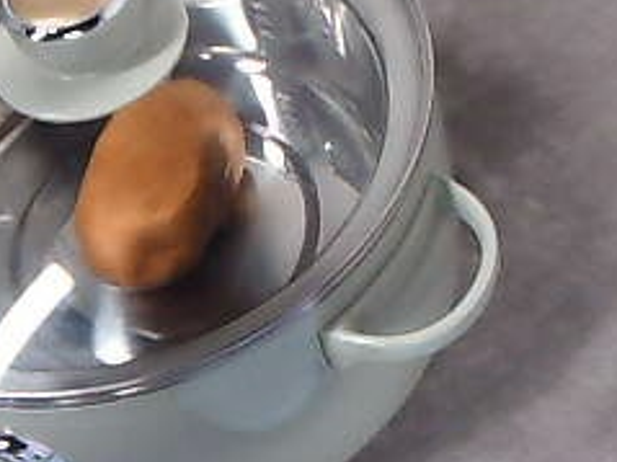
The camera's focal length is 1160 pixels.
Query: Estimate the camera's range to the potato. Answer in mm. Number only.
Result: 438
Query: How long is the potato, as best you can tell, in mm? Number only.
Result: 86
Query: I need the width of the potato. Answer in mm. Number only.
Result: 57
